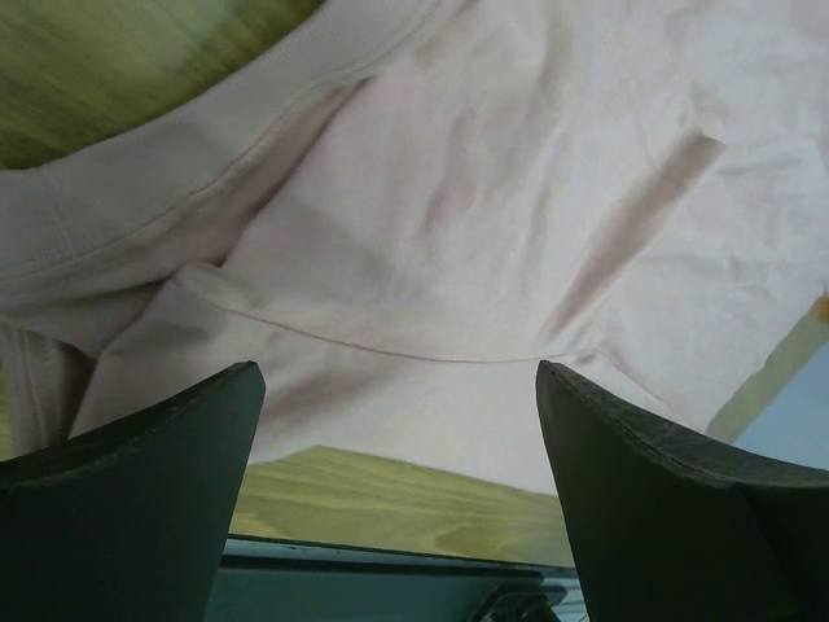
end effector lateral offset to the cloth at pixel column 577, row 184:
right: 7.8 cm
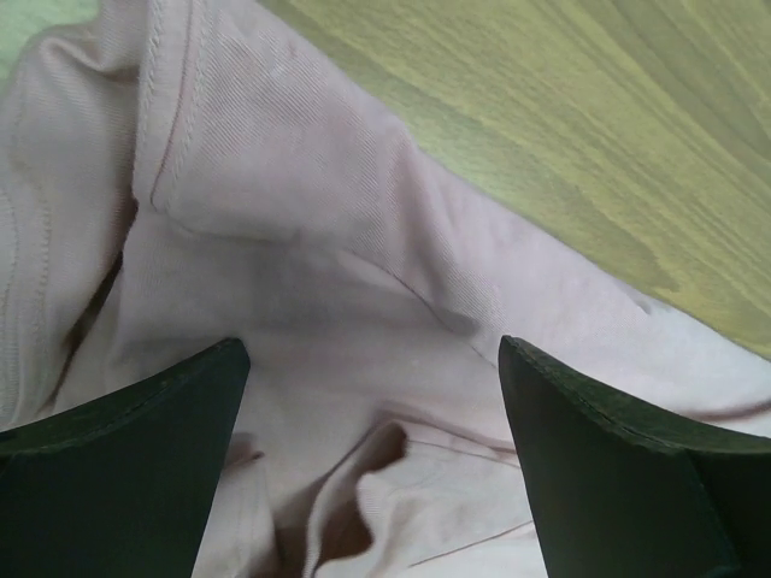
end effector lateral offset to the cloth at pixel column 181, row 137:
left: 4.8 cm
